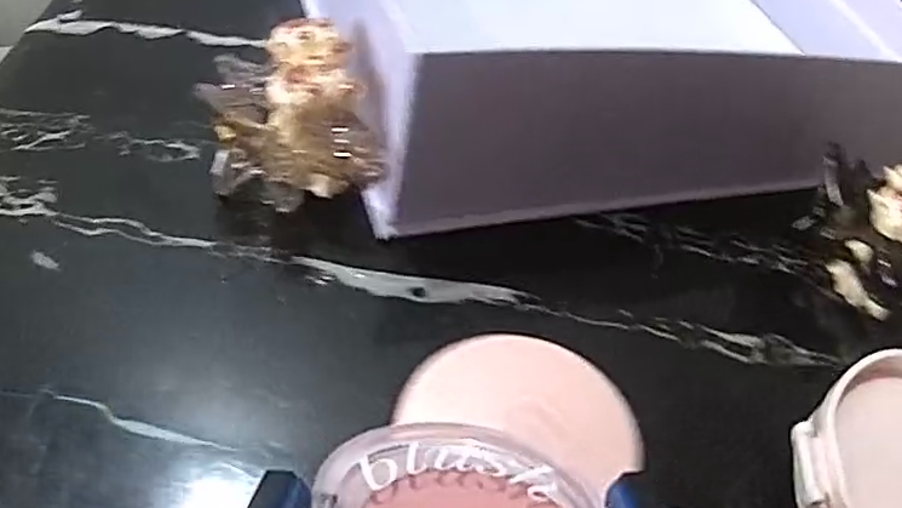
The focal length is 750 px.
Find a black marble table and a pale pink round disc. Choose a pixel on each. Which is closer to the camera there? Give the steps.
Black marble table: at (59, 286), depth ~ 17.3 cm
Pale pink round disc: at (518, 394), depth ~ 15.2 cm
Comparison: 15.2 < 17.3
Closer: pale pink round disc
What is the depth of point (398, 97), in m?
0.171
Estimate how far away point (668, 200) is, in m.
0.229
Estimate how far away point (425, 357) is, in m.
0.180
